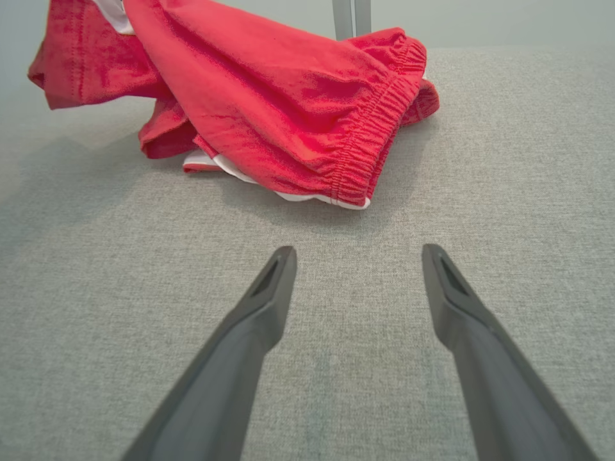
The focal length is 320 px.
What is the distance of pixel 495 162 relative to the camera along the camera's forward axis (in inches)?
7.86

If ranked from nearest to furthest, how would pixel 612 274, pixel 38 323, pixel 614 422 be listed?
1. pixel 614 422
2. pixel 612 274
3. pixel 38 323

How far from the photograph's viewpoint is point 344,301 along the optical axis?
160 mm

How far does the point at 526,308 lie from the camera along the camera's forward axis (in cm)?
14.1

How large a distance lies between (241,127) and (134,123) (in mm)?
177

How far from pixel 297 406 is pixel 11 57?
109.8 cm

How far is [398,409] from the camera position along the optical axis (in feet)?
0.428

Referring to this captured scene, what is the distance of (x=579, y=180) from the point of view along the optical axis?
0.590 ft

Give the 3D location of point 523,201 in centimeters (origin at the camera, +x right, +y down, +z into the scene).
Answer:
(13.1, -1.8, 17.7)

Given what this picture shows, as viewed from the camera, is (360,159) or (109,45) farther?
(109,45)

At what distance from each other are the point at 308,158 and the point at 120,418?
154 millimetres

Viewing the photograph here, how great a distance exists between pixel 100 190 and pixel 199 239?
105 millimetres

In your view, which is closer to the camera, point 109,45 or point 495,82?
point 109,45

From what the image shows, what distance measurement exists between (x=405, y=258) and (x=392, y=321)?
3.6 centimetres

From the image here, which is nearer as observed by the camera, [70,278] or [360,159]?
[360,159]

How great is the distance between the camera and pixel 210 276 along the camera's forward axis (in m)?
0.183

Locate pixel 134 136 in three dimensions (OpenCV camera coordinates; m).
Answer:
(-0.151, -0.083, 0.295)

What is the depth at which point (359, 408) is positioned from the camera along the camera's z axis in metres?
0.134

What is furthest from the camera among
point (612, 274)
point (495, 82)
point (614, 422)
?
point (495, 82)

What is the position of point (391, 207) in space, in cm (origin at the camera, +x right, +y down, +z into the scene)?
(5.2, -1.4, 18.9)

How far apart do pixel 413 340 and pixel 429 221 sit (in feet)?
0.233

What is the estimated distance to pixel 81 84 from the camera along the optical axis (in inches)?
8.58

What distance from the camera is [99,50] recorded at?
216mm
